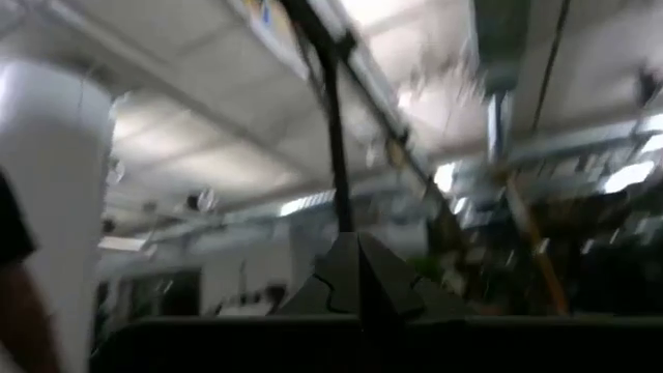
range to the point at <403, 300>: 7 cm
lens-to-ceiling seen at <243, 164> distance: 256 cm
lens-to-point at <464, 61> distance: 175 cm
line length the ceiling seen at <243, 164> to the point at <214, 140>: 39 cm
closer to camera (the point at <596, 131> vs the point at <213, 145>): the point at <213, 145>
